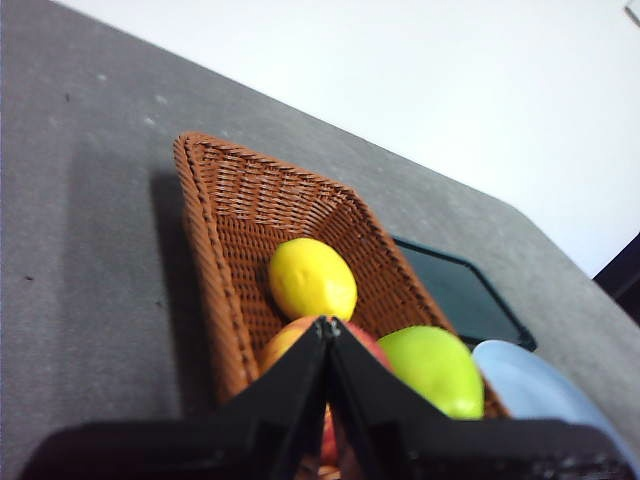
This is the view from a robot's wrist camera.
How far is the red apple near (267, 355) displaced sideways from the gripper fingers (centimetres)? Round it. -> left: 3
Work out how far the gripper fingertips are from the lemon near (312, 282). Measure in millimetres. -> 170
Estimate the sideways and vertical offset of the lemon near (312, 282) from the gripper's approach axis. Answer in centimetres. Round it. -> left: 1 / down: 6
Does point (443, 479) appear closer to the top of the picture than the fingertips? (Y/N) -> N.
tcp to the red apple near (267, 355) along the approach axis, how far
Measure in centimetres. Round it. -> 8
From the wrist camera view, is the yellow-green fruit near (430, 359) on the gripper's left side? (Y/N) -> N.
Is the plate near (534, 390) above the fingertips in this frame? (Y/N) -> N.
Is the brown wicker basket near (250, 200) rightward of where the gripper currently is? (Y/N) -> N.
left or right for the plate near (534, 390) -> right
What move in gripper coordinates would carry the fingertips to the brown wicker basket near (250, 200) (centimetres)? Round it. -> left: 7 / down: 4 / forward: 28
